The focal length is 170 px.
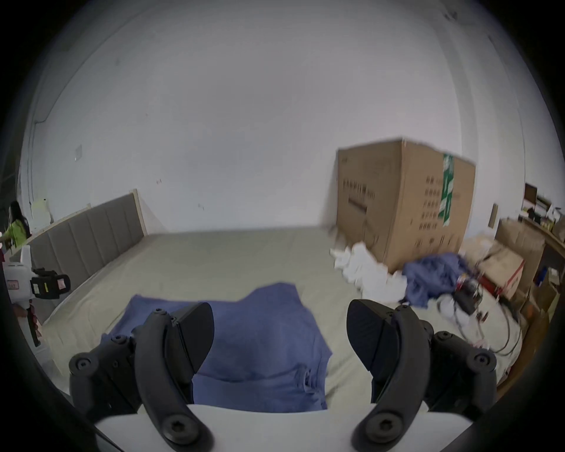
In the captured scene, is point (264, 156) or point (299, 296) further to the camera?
point (264, 156)

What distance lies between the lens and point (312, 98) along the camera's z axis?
82.9 cm

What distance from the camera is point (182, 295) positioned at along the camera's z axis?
49.8 cm

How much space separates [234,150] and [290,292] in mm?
867

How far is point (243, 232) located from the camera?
3.393 ft

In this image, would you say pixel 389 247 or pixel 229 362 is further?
pixel 389 247

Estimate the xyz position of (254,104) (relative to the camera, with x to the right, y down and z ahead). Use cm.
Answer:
(-17.2, -74.3, 84.1)

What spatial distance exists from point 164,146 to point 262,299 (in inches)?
46.60

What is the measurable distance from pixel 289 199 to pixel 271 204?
0.381 ft

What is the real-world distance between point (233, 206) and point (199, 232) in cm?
31.8

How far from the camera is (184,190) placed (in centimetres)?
102.1

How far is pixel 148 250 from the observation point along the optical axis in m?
0.814

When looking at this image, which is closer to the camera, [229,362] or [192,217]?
[229,362]

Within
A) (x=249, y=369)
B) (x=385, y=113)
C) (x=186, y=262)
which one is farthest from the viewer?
(x=385, y=113)

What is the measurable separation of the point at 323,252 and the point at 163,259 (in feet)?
2.703

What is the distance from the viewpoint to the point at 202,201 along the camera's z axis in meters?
1.051

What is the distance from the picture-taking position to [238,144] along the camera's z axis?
931 mm

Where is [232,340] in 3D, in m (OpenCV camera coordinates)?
(-0.129, 0.293, 0.352)

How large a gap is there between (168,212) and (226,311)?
0.995m

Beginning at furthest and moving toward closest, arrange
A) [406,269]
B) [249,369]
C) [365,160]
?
[365,160]
[406,269]
[249,369]

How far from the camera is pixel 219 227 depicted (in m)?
1.116

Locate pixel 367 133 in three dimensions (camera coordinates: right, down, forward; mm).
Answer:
(560, -615, 901)

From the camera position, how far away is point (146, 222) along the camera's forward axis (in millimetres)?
1090
